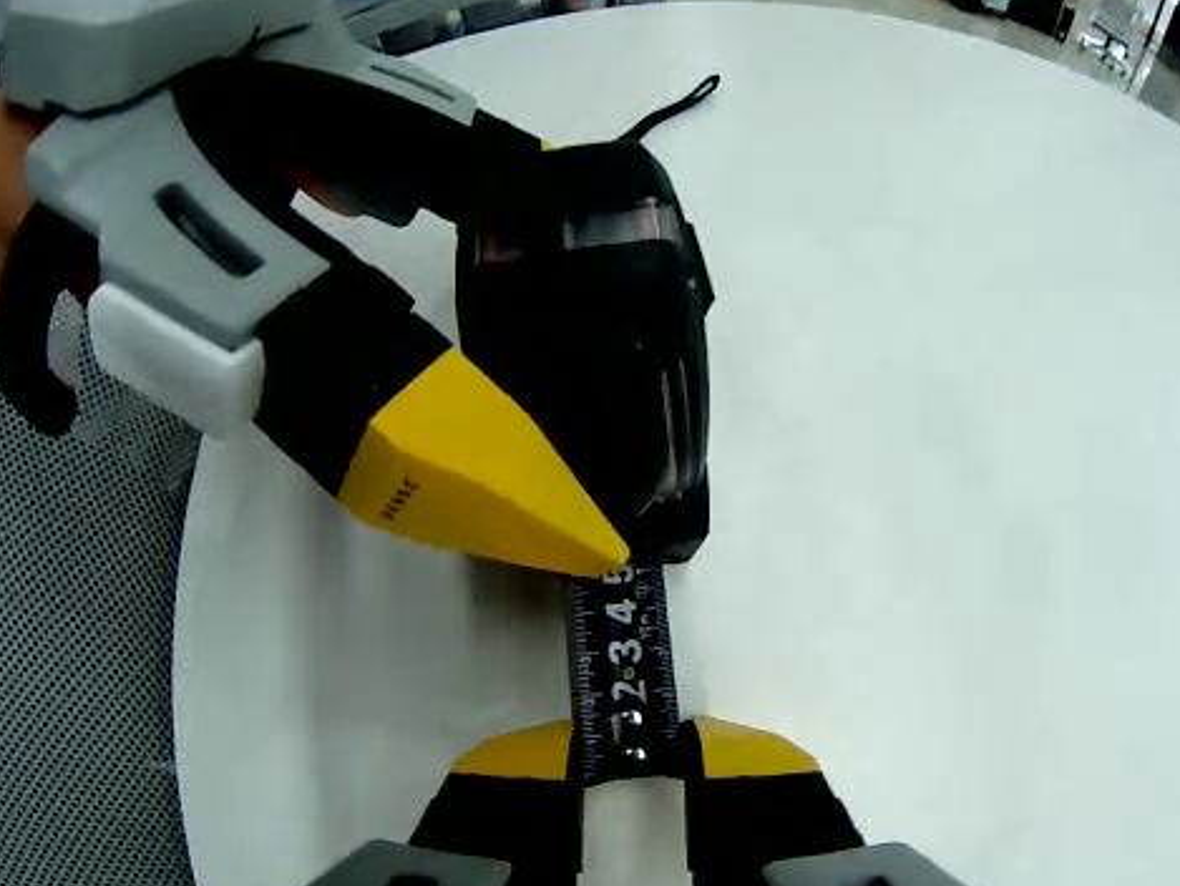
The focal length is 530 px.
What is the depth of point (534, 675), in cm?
13.4
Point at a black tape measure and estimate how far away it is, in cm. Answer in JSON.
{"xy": [622, 673], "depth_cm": 11.3}
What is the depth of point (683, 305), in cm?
8.5
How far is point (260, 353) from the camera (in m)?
0.061
